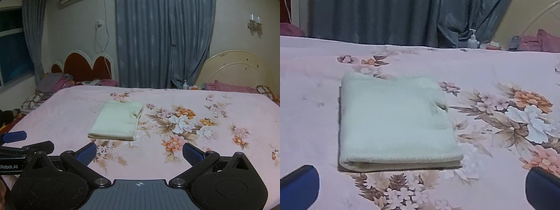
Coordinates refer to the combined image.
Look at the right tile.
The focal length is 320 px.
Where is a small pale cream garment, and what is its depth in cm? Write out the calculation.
Location: (395, 126)
Endpoints: (339, 122), (452, 122)
Apparent span = 452 - 339 = 113 px
True span ~ 18.5 cm
Depth = focal length * true span / apparent span = 320 * 18.5 / 113 = 52.4 cm
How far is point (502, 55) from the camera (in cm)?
92.3
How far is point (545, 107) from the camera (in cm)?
66.2
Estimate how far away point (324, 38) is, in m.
1.89
